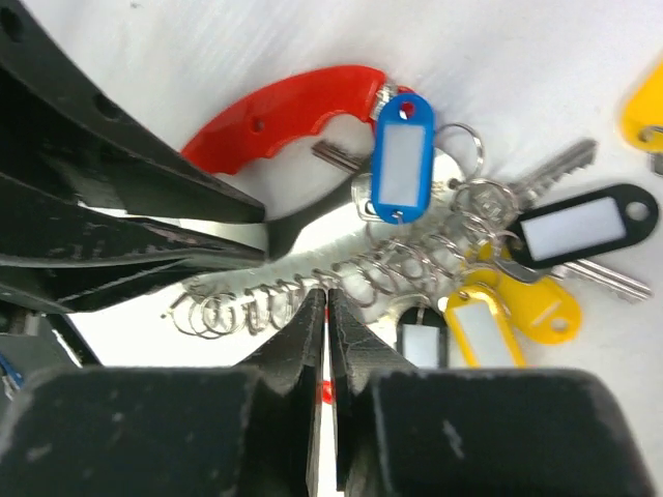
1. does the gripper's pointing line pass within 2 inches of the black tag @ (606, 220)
Nope.
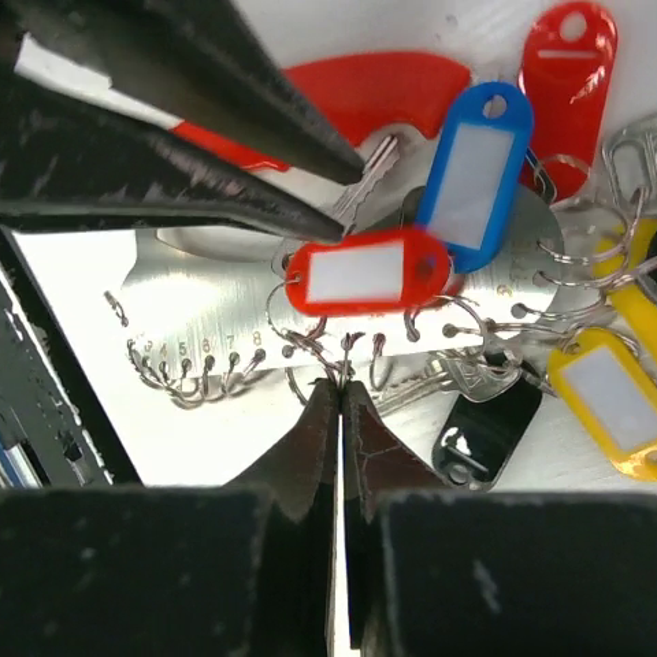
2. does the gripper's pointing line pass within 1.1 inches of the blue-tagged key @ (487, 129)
Nope.
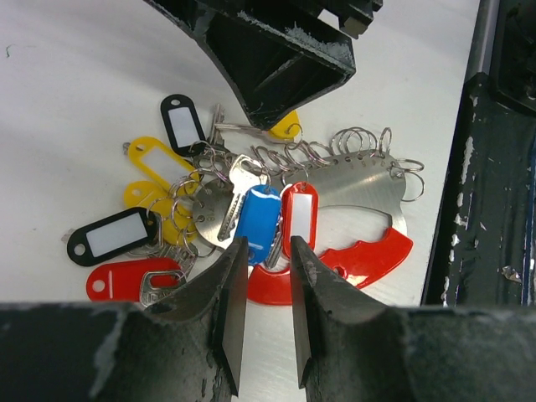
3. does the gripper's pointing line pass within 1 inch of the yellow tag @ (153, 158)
Nope.
